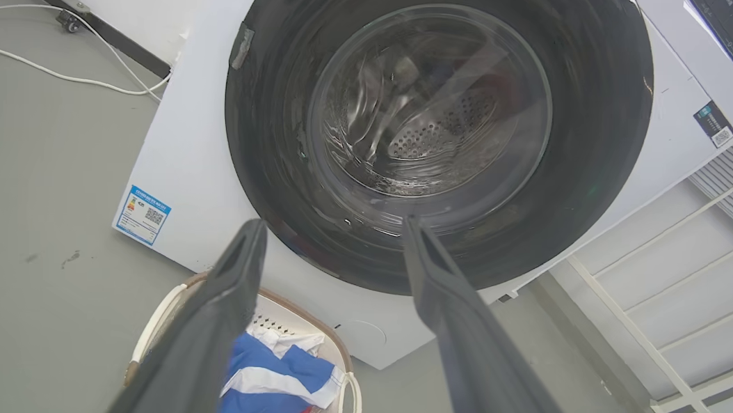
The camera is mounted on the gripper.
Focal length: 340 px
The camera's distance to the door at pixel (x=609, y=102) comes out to 15 in.
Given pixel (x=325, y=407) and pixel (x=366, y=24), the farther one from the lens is pixel (x=325, y=407).
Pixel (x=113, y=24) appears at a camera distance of 36 in.
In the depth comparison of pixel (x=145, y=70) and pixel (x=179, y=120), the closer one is pixel (x=179, y=120).
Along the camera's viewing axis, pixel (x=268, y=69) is 15 in out.
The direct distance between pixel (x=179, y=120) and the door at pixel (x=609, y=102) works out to 21 in.
